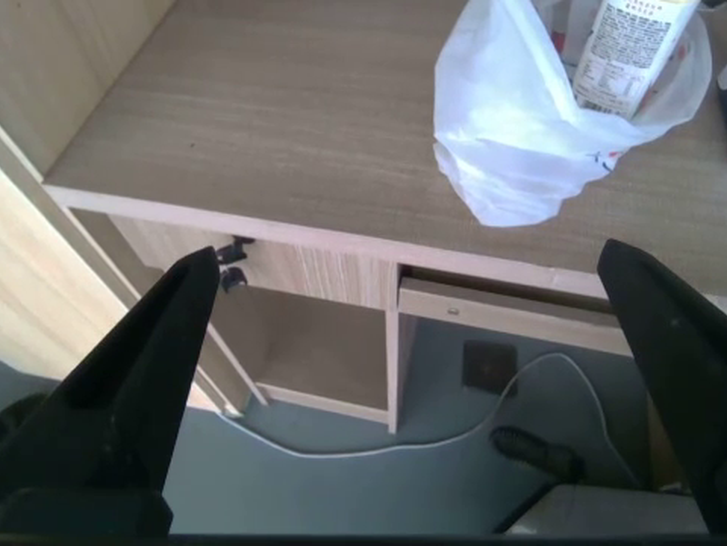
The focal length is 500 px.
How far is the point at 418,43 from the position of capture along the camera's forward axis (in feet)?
1.664

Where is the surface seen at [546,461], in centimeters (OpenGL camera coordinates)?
(34.1, -35.3, -91.9)

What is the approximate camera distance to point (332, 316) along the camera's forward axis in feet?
3.259

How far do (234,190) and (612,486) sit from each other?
0.885 metres

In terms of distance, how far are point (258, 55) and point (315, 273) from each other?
0.229m

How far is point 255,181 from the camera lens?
0.414 metres

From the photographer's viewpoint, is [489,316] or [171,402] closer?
[171,402]

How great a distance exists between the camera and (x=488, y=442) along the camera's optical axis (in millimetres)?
957

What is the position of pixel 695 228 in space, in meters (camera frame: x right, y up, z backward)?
(0.247, 0.033, -0.367)

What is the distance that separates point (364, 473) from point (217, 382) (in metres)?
0.331

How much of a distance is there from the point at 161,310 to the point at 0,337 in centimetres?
89.3

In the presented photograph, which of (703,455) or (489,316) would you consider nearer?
(703,455)

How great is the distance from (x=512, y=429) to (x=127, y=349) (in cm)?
97.3

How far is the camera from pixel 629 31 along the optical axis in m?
0.361

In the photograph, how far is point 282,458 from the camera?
961mm

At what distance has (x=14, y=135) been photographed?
0.391 m

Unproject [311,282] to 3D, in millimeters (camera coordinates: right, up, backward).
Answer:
(-51, -10, -489)

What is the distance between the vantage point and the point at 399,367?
0.686 metres

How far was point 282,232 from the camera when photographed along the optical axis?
1.324ft

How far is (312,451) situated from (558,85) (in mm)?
845

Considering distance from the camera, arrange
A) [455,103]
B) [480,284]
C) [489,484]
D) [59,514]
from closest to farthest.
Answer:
1. [59,514]
2. [455,103]
3. [480,284]
4. [489,484]

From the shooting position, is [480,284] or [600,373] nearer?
[480,284]

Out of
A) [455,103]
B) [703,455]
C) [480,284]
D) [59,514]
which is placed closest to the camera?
[59,514]
